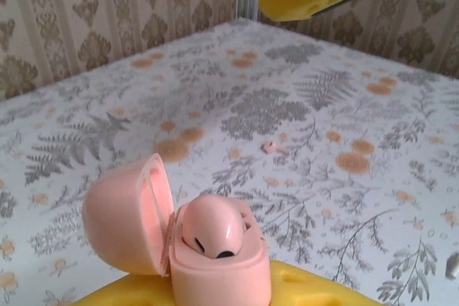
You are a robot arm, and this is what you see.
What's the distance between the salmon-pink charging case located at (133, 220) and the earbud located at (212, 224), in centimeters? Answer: 1.5
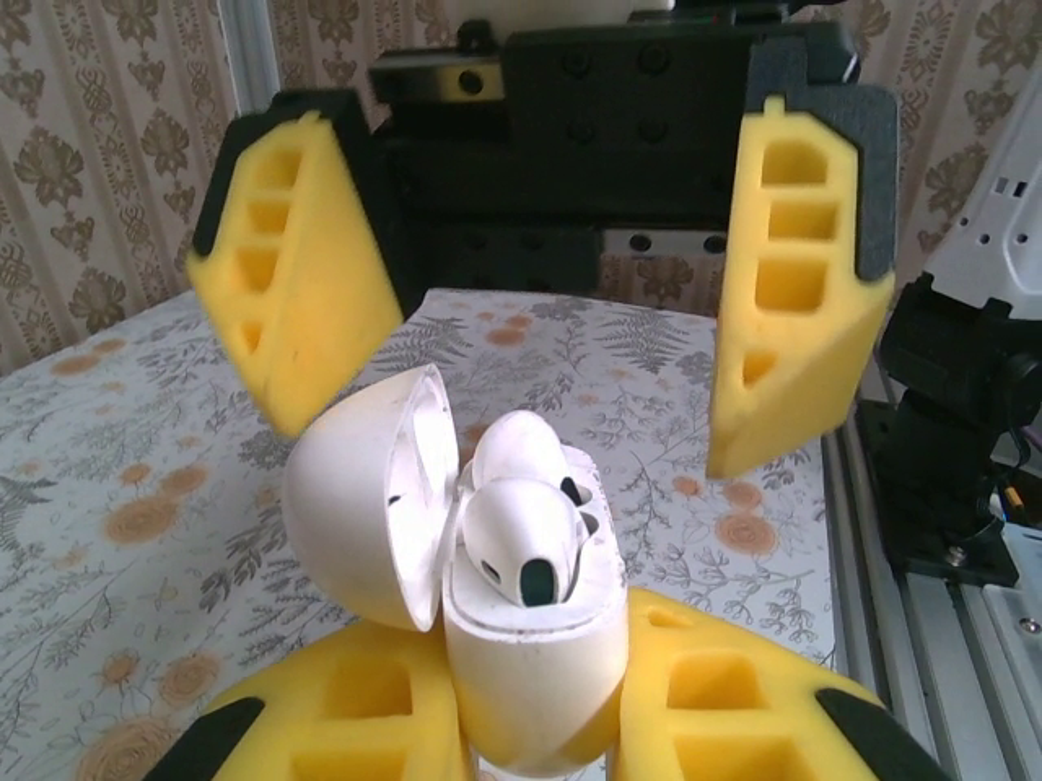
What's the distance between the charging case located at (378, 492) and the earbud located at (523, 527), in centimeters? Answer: 1.5
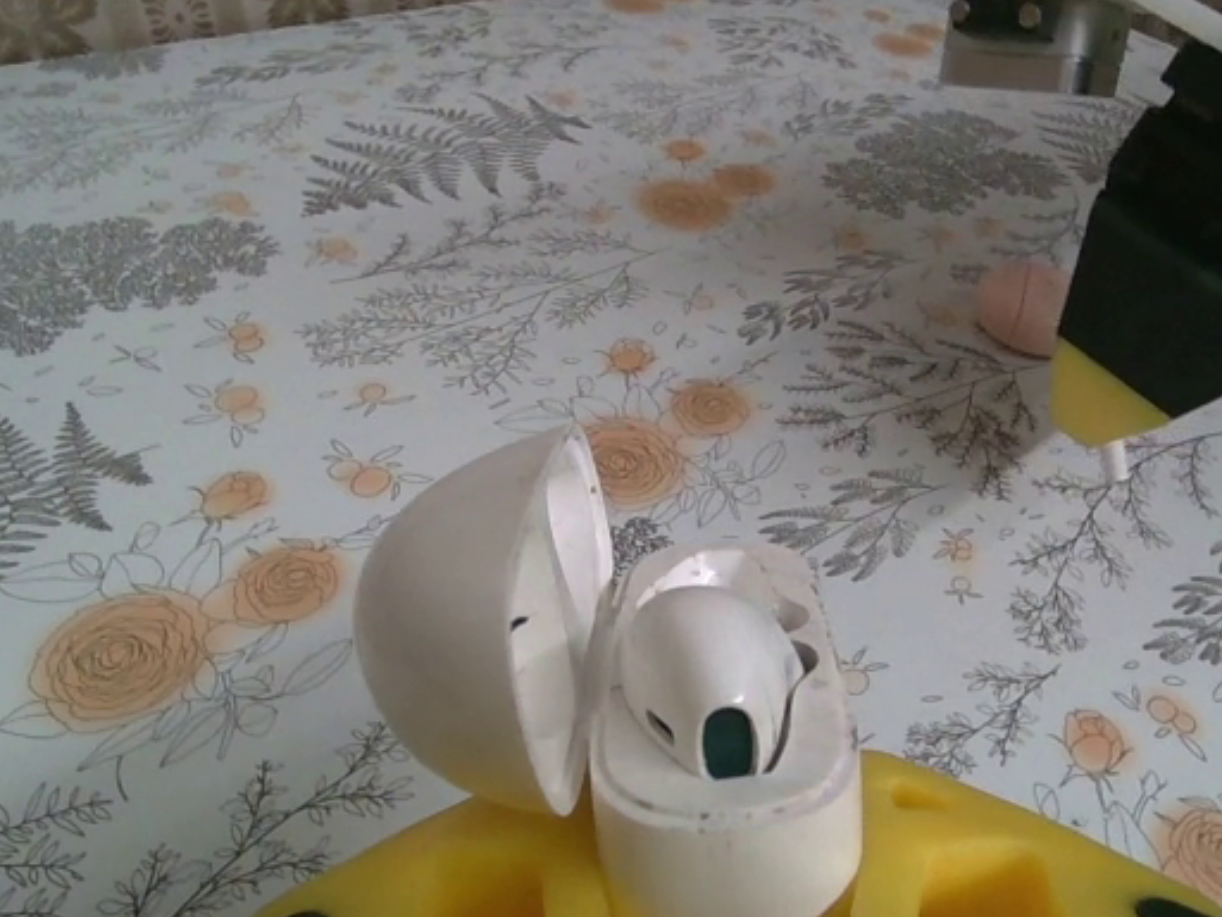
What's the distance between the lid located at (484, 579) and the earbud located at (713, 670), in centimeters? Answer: 1.7
